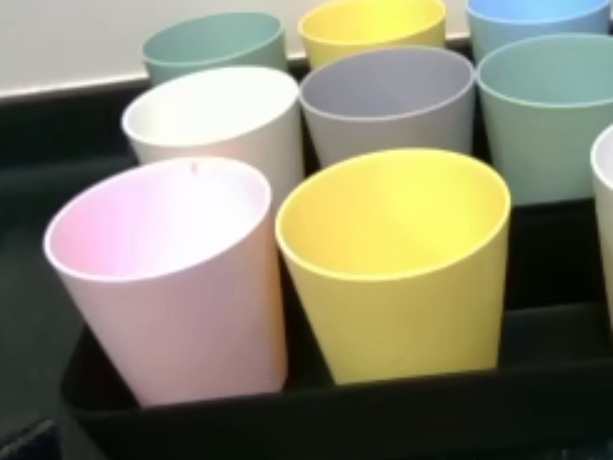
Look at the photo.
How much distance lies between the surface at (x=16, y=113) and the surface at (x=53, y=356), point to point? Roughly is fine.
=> 20 centimeters
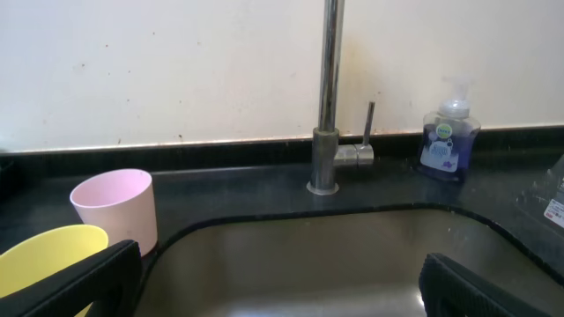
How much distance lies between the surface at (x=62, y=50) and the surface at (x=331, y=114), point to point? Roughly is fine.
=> 37 centimeters
